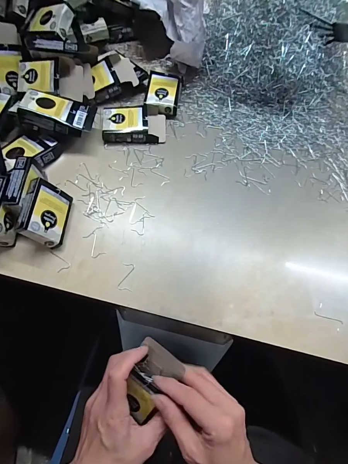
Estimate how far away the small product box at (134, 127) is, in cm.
45.4
